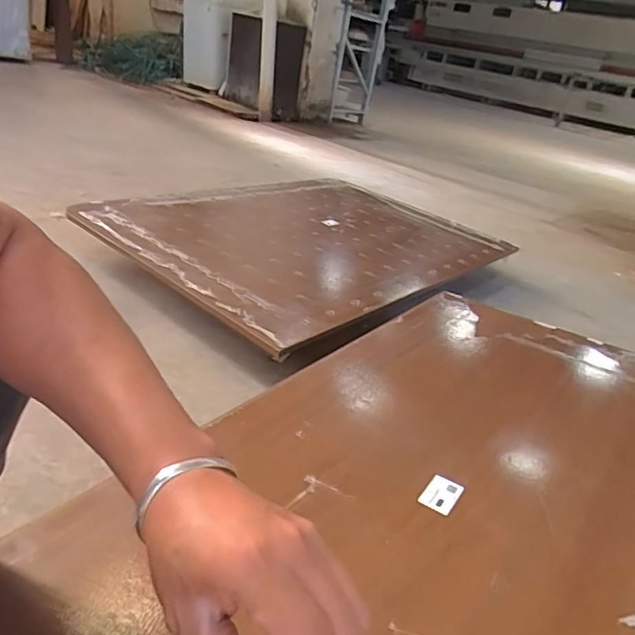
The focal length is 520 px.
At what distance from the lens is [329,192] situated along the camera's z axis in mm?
2073

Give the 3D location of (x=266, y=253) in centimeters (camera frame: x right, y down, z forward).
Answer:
(-13.8, -17.4, 141.9)

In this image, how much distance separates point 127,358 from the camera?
13.46 inches

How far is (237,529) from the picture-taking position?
241 mm

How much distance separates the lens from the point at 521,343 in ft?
3.513

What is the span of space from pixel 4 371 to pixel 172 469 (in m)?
0.161

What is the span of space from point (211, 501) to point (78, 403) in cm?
11.8

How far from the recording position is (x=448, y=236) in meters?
1.842

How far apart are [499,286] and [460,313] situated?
83.4 cm

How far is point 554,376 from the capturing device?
3.116 ft

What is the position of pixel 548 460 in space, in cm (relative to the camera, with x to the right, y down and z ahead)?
(33.4, 20.6, 75.0)

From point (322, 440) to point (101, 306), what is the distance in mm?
482

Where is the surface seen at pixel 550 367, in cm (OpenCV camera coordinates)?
(44.1, 9.4, 98.1)

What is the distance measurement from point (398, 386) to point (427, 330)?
225 mm

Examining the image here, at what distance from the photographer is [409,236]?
1.777 m

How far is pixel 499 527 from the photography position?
0.648m

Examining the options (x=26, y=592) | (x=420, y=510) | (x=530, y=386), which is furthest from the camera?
(x=530, y=386)

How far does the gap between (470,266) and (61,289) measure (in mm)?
1503

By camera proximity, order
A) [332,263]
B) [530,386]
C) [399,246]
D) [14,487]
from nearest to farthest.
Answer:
1. [14,487]
2. [530,386]
3. [332,263]
4. [399,246]

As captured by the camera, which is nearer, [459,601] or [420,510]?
[459,601]

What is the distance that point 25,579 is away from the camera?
54.6 centimetres

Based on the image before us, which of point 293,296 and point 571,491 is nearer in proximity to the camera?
point 571,491
